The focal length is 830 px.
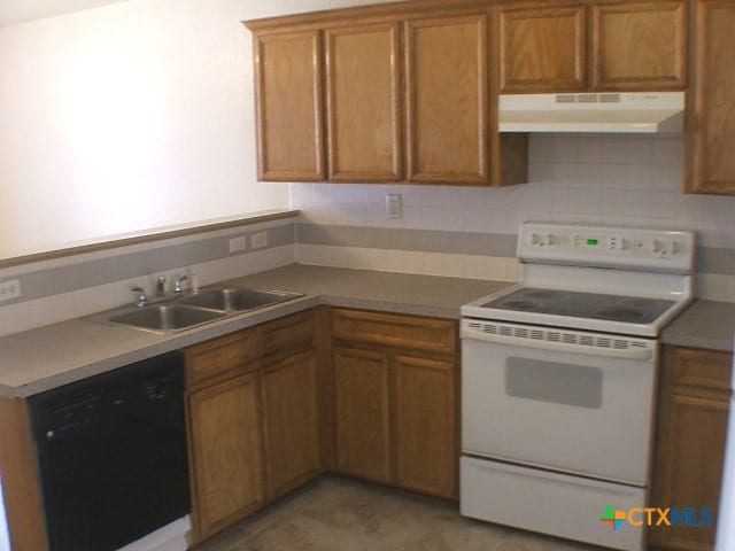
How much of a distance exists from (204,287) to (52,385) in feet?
4.43

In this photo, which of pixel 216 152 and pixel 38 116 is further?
pixel 38 116

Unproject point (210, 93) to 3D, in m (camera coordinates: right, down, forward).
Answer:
(-0.88, -1.03, 4.71)

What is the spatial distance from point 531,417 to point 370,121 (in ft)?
4.87

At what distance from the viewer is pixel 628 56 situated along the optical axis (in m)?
3.13

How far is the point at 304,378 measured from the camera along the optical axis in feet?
12.1

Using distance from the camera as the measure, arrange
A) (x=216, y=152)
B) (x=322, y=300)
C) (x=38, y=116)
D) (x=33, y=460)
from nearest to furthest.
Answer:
(x=33, y=460)
(x=322, y=300)
(x=216, y=152)
(x=38, y=116)

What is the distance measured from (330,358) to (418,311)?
529 mm

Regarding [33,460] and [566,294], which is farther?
[566,294]

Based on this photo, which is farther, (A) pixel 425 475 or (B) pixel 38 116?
(B) pixel 38 116

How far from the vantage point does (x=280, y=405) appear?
140 inches

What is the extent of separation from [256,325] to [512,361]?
3.39 ft

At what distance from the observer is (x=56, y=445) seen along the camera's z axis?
8.57ft

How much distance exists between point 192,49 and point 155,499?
107 inches

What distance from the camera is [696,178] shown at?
3092mm

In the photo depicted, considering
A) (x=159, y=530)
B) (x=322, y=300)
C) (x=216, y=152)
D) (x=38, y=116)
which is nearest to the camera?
(x=159, y=530)

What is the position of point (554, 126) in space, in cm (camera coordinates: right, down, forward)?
(71, -57, 319)

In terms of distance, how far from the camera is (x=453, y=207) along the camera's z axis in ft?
13.0

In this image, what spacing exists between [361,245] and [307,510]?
1.35 meters

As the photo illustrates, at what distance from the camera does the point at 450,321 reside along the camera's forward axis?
3375 mm

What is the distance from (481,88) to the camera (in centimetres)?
343

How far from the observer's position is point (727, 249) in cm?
334

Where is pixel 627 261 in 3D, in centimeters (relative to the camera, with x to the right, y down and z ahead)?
(108, -6, 345)
